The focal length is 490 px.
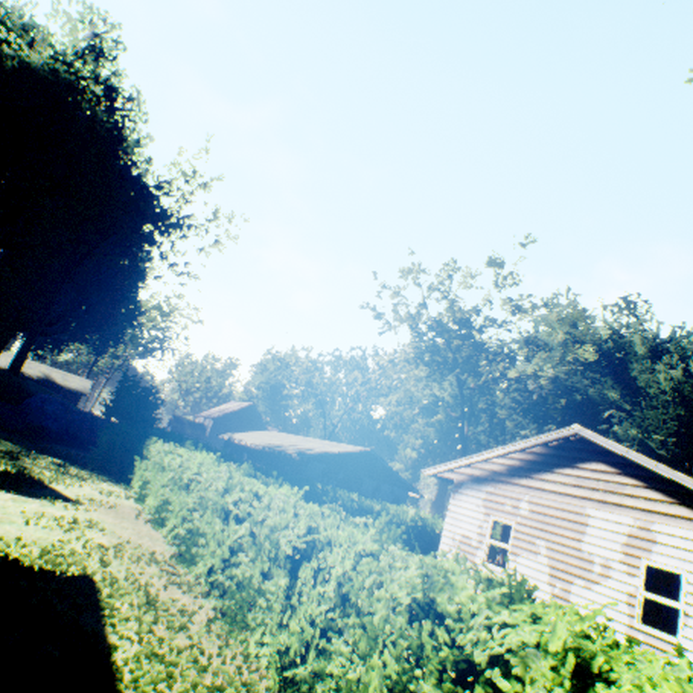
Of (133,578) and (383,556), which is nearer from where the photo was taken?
(383,556)

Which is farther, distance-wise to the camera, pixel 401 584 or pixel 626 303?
pixel 626 303

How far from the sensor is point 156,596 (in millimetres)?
8645

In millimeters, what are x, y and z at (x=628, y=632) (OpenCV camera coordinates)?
(6905, 7023, 12096)

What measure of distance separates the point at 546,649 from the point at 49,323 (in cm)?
6390

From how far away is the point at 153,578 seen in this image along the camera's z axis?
972cm

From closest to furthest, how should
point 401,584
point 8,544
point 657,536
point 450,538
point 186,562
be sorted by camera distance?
point 401,584
point 8,544
point 186,562
point 657,536
point 450,538

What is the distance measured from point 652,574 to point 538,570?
10.2m

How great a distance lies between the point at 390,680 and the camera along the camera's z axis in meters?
5.54

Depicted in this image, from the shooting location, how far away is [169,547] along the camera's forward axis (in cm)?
1221

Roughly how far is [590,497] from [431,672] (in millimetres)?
11267

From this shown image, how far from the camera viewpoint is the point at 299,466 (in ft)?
122

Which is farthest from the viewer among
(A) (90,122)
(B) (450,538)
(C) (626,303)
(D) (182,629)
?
(C) (626,303)

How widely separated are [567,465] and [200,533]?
35.7ft

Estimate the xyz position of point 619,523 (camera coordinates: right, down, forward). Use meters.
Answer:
(7.33, 4.76, 13.22)

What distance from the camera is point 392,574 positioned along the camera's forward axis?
6.14m

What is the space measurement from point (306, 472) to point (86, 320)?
120 ft

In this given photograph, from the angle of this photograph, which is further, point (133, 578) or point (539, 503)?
point (539, 503)

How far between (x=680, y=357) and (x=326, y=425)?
159 feet

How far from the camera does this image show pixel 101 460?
74.2 ft

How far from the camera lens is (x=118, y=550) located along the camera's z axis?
34.7 ft

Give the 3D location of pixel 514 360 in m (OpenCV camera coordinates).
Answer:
(13.83, 1.15, 40.34)

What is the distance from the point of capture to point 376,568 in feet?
20.2
